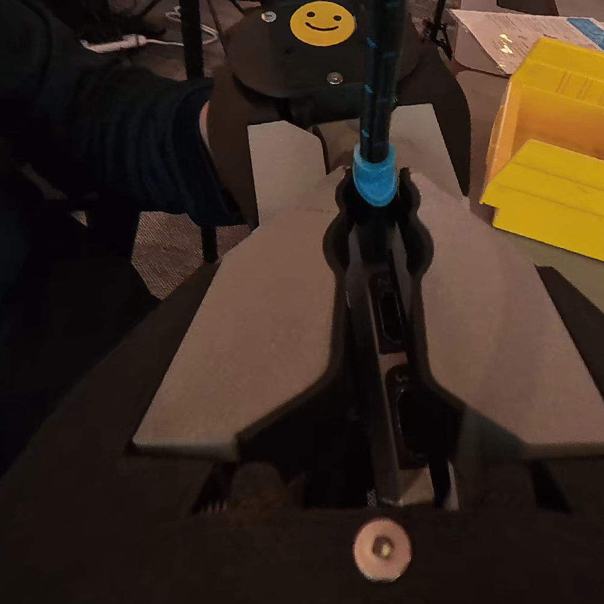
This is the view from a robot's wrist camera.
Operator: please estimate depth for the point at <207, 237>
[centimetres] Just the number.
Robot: 98.4
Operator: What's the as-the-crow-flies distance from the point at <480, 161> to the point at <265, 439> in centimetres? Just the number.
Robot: 46.6
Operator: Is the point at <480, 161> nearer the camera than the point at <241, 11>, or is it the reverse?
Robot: point at <480, 161>
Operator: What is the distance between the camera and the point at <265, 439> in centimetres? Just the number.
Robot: 7.1
